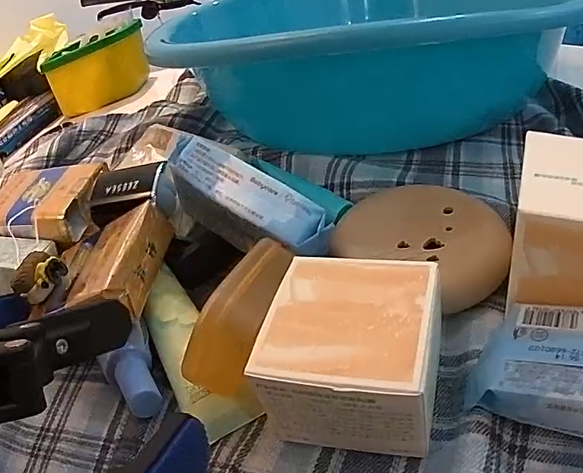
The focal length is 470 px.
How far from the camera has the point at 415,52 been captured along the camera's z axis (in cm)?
21.4

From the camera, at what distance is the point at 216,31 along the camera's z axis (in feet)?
1.32

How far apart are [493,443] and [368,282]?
0.07 meters

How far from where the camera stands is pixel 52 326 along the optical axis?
5.55 inches

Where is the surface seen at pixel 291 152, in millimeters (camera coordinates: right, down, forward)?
(-1, -55, 304)

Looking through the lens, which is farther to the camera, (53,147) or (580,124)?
(53,147)

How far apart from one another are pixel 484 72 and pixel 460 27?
0.175 ft

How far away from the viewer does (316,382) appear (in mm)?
122

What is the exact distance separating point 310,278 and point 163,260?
104 mm

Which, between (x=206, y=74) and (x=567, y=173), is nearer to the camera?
(x=567, y=173)

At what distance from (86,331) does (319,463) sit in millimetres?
92

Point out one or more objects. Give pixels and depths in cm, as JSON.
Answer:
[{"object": "round tan disc", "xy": [426, 239], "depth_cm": 19.7}]

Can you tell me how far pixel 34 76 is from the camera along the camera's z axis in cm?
58.9

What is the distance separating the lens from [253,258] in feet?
0.56

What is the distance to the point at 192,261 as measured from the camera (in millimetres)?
228

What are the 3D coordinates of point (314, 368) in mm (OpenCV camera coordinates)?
(6, 36, 125)

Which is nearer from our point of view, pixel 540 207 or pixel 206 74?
pixel 540 207

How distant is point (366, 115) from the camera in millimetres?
255
